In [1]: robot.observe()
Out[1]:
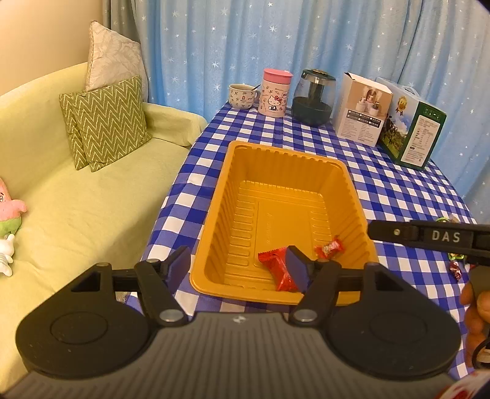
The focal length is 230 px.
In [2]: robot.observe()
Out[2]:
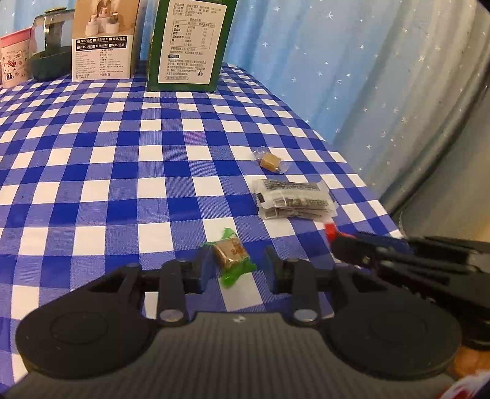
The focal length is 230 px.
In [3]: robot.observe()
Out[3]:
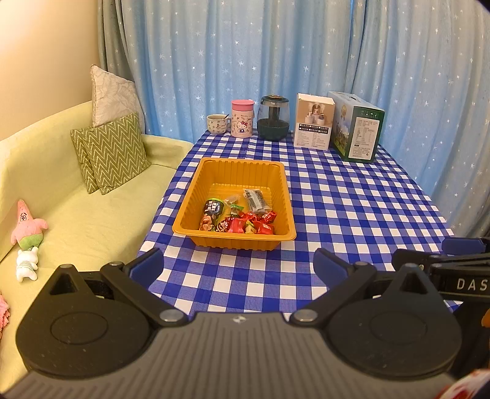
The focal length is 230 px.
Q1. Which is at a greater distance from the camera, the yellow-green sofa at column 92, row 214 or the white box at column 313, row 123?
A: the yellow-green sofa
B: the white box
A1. A

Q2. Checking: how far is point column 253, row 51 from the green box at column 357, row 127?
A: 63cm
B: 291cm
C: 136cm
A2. A

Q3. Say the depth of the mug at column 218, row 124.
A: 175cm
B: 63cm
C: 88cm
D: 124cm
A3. C

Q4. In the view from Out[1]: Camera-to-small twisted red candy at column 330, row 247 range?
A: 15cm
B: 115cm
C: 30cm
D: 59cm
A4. C

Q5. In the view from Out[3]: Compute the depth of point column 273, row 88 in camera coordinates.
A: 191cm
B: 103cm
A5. B

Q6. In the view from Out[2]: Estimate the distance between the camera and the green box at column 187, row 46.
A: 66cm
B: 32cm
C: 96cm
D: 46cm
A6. B

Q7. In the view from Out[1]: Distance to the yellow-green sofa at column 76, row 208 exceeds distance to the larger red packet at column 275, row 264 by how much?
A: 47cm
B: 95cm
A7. A

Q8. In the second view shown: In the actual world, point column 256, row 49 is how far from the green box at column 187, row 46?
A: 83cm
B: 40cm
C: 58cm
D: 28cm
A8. B

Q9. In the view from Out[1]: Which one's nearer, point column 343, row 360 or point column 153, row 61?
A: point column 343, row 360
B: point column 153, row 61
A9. A

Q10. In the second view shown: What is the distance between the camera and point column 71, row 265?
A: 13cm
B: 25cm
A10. A

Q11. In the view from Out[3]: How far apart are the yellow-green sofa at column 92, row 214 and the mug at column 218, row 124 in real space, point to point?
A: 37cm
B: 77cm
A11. B

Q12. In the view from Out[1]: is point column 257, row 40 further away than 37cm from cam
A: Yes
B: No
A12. A

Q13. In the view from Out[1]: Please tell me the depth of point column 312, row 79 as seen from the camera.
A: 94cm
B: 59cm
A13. B

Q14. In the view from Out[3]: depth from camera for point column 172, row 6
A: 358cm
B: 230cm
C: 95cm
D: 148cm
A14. C

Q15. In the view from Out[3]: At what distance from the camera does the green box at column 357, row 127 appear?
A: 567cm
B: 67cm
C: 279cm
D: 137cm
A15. B

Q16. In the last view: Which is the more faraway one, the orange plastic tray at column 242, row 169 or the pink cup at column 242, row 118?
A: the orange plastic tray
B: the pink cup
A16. B

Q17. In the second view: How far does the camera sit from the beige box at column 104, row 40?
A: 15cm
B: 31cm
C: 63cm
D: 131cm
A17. B

